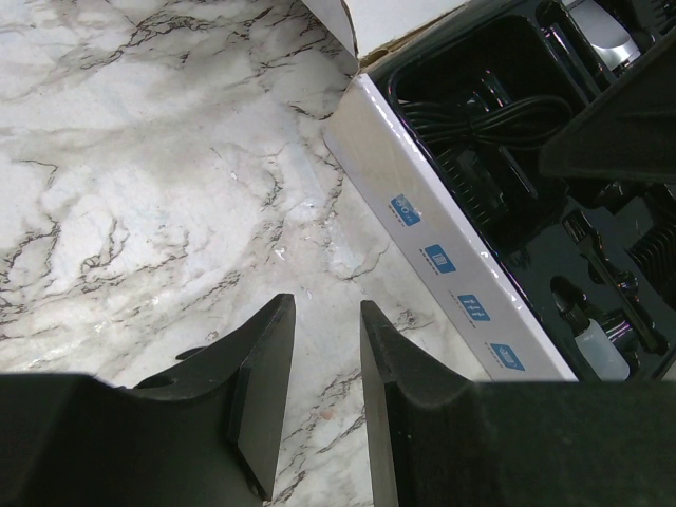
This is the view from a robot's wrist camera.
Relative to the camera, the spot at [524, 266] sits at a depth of 7.3 inches.
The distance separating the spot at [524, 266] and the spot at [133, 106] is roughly 7.9 inches.
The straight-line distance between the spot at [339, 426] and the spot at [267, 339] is 4.9 inches.
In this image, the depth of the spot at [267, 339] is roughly 4.0 inches.
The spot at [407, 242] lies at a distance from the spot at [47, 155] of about 7.0 inches.
